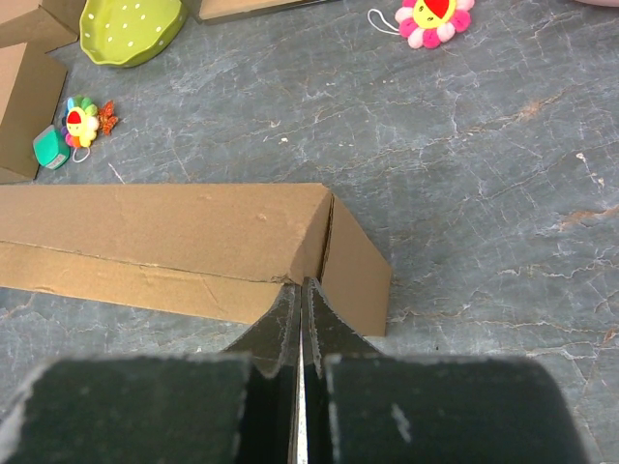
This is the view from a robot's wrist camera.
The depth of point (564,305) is 28 cm.
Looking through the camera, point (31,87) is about 53 cm away.
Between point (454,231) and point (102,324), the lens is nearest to point (454,231).
